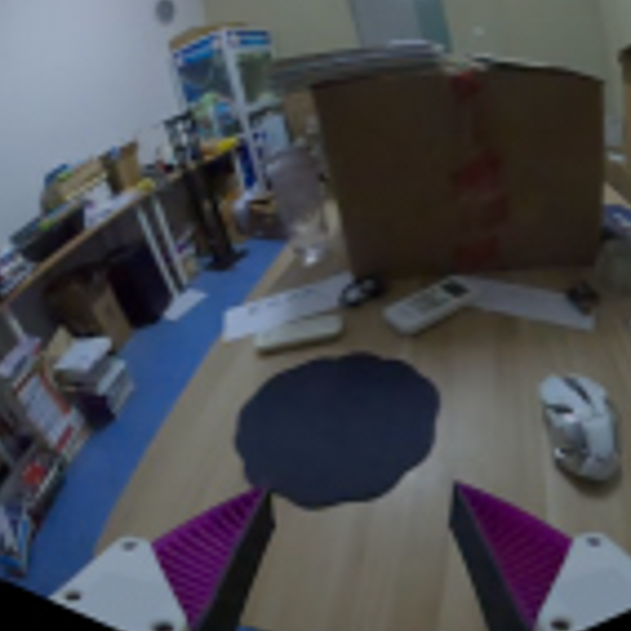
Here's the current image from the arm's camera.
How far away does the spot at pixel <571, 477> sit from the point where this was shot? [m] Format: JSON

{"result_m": 0.260}

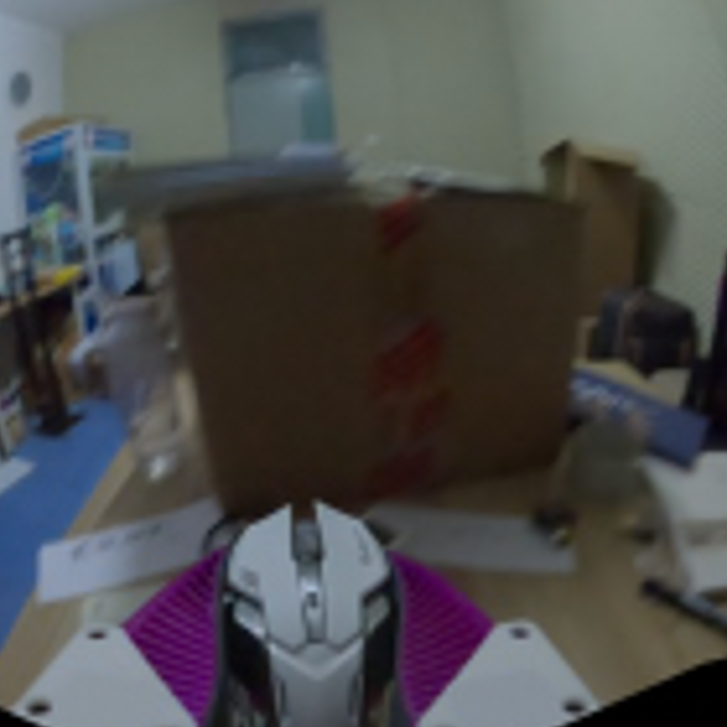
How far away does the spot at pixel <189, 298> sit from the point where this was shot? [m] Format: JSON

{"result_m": 0.364}

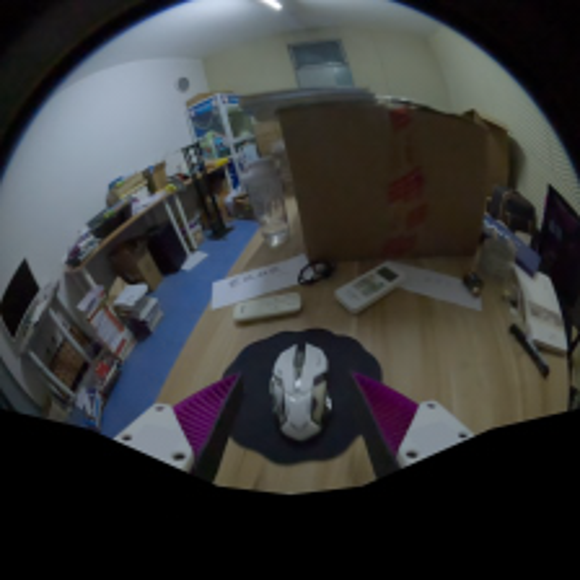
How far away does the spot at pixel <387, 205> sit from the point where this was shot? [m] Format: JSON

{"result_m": 0.364}

